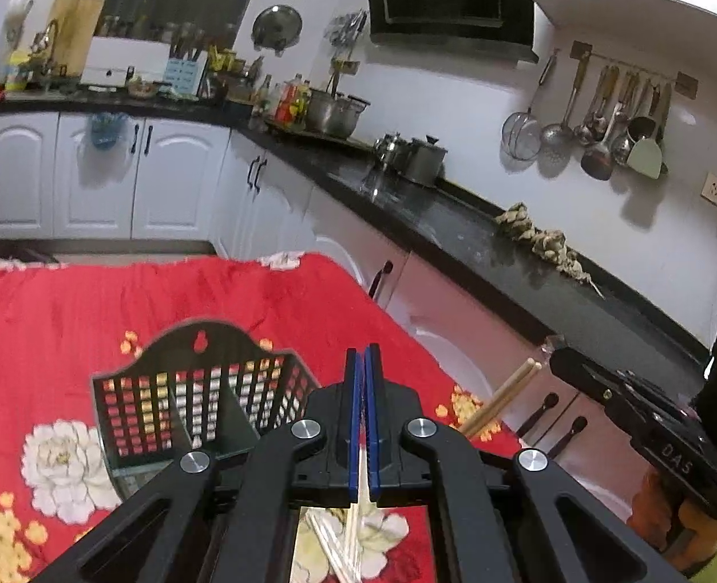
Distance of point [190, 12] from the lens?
137 cm.
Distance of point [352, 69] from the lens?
162 cm.
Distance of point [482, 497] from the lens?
5 cm.
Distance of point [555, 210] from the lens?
92 cm.
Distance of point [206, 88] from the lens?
160 cm.
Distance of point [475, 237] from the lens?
71 cm.
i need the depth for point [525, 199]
99 cm.
